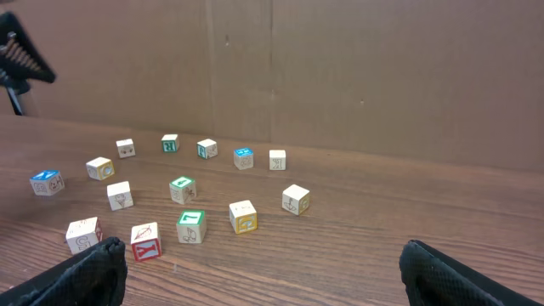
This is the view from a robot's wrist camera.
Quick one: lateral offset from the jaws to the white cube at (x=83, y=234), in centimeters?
22.4 centimeters to the left.

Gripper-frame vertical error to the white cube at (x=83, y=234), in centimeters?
15.5 centimeters down.

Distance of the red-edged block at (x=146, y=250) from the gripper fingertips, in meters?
0.281 meters.

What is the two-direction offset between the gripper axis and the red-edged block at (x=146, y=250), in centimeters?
14.5 centimeters to the left and 16.8 centimeters down.

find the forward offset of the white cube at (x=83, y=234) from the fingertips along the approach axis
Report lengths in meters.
0.184 meters.

